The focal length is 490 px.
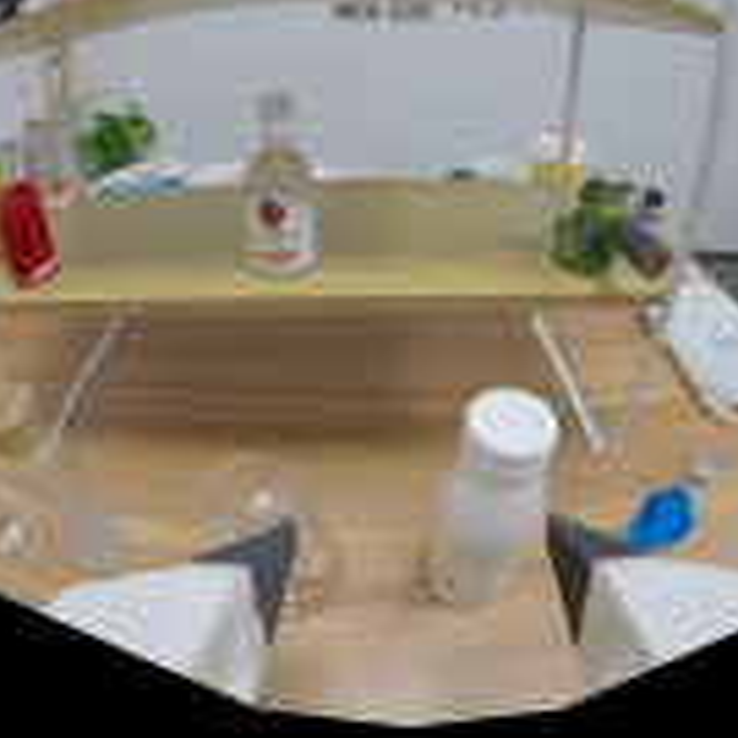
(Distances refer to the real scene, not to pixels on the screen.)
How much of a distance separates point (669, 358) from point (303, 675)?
462 millimetres

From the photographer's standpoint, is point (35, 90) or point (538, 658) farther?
point (35, 90)

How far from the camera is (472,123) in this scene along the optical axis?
1.848 m

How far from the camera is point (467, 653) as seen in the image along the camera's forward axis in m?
0.244

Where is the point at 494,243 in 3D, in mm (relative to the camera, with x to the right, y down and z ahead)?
(81, -81, 295)

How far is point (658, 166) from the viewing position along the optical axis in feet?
6.383

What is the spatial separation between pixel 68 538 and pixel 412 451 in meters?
0.262

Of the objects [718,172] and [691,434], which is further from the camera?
[718,172]

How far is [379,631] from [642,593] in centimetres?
22.1

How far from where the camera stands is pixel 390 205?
34.8cm

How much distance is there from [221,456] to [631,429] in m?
0.346

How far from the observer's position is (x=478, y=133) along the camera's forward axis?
1.880m

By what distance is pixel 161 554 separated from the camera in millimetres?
293

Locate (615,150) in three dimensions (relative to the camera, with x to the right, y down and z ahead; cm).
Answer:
(118.2, -102.8, 190.5)

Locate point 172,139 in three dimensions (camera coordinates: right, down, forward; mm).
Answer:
(-922, -1001, 1859)

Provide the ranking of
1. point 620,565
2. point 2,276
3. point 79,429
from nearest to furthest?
point 620,565 < point 2,276 < point 79,429

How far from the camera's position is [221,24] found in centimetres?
153.9

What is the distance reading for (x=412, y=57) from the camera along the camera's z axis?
1661 millimetres

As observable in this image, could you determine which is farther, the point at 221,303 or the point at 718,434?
the point at 718,434

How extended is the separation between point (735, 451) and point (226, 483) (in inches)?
16.52

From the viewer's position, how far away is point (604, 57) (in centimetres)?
161.0

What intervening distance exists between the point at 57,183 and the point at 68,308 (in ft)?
1.843

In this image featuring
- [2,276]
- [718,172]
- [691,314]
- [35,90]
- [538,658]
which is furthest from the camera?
[718,172]
